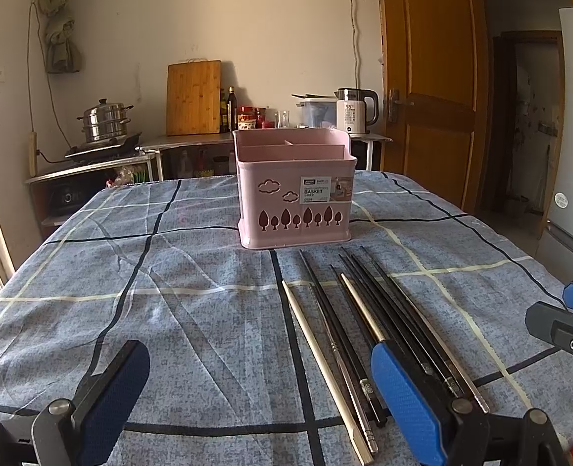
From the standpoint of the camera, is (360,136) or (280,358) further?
(360,136)

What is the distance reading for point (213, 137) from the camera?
143.9cm

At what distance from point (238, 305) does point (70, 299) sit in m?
0.192

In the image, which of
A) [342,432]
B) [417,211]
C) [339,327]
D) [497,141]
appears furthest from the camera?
[497,141]

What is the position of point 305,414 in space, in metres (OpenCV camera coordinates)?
(0.014, 0.116, 0.171)

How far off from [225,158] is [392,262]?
147.1cm

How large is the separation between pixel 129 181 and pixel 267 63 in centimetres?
102.4

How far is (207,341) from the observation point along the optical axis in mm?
230

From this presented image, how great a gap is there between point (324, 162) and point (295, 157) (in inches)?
2.03

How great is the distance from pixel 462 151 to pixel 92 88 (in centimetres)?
228.3

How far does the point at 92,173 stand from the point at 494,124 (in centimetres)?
341.5

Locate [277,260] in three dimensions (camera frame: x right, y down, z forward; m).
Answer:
(-0.011, 0.031, 0.351)

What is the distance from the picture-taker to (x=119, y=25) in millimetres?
1308

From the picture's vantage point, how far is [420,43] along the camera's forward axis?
4.303 feet

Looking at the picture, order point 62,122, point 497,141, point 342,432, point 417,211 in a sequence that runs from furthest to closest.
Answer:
point 497,141
point 62,122
point 417,211
point 342,432

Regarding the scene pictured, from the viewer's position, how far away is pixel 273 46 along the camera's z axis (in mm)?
1552

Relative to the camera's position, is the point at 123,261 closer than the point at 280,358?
No

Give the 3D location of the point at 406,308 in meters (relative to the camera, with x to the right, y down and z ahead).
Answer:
(0.116, 0.069, 0.268)

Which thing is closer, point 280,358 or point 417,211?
point 280,358

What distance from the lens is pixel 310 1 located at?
4.779 feet

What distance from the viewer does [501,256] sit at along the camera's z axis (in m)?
0.358

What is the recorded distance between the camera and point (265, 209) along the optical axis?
37.0 cm

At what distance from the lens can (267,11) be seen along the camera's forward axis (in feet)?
4.777
